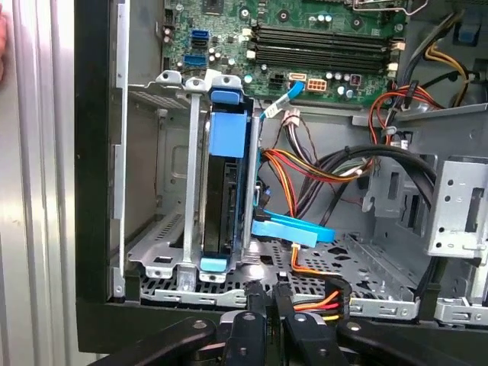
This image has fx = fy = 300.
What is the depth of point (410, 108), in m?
0.299
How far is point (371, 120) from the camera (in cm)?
31.2
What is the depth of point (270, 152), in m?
0.325
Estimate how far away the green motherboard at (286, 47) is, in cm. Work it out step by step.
Real size ≈ 23.5 cm
Endpoints: (164, 39), (398, 56)
Size in the image = sqrt((398 - 164)^2 + (56 - 39)^2) = 235 px
Distance from the camera = focal length * real size / size in the image = 300 * 23.5 / 235 = 30.0 cm
